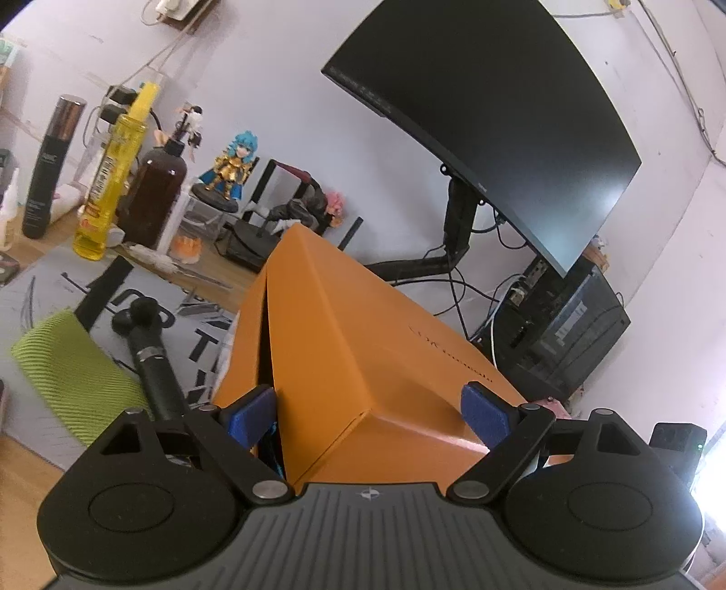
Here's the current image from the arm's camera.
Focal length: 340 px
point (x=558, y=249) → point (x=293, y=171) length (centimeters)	53
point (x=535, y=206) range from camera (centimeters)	53
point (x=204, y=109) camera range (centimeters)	54
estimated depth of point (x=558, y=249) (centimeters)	59
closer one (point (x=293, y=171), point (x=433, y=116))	point (x=433, y=116)
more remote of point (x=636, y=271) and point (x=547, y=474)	point (x=636, y=271)
